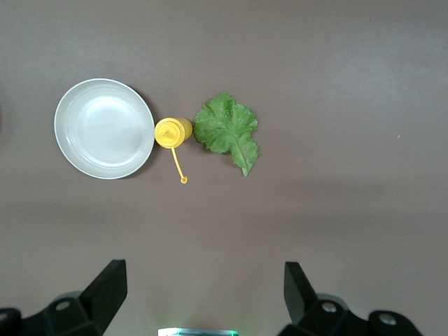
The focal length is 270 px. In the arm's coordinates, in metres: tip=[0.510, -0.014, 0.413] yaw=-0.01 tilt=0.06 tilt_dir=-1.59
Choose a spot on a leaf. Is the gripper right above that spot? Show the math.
Leaf: pixel (225, 122)
Where the gripper would land: (218, 161)
Error right in the image ≈ 0.014 m
Error up in the image ≈ 0.081 m
Image right, in the arm's axes = (cos(yaw), sin(yaw)) = (cos(-0.01), sin(-0.01)) = (1.000, -0.010)
Image up, in the arm's axes = (-sin(yaw), cos(yaw)) = (0.010, 1.000)
Move = error right × image right + error up × image up = 0.014 × (1.000, -0.010) + 0.081 × (0.010, 1.000) = (0.015, 0.081) m
New position = tip + move = (0.510, -0.014) + (0.015, 0.081) = (0.525, 0.067) m
Length of the move = √(0.015² + 0.081²) = 0.082 m
Lined up (within 0.02 m)? 0.082 ≥ 0.02, so no
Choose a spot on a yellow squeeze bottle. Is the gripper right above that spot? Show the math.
Yellow squeeze bottle: pixel (173, 131)
Where the gripper would land: (218, 161)
Error right in the image ≈ -0.065 m
Error up in the image ≈ 0.071 m
Image right, in the arm's axes = (cos(yaw), sin(yaw)) = (cos(-0.01), sin(-0.01)) = (1.000, -0.010)
Image up, in the arm's axes = (-sin(yaw), cos(yaw)) = (0.010, 1.000)
Move = error right × image right + error up × image up = -0.065 × (1.000, -0.010) + 0.071 × (0.010, 1.000) = (-0.064, 0.072) m
New position = tip + move = (0.510, -0.014) + (-0.064, 0.072) = (0.446, 0.058) m
Length of the move = √((-0.064)² + 0.072²) = 0.096 m
Lined up (within 0.02 m)? 0.096 ≥ 0.02, so no
